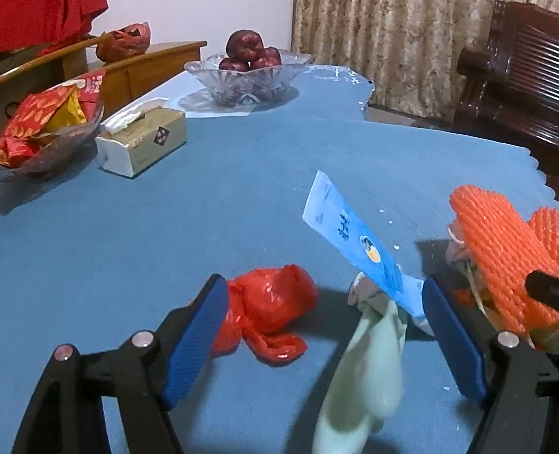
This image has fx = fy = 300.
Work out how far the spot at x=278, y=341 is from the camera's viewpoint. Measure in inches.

Looks like 7.4 inches.

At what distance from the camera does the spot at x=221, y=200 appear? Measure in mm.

I'd say 326 millimetres.

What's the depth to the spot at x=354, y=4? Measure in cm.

Close to 173.3 centimetres.

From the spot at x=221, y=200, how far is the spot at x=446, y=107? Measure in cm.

Somewhere around 207.1 centimetres.

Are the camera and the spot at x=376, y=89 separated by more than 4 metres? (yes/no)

No.

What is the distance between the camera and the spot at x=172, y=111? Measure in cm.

About 40.7 centimetres.

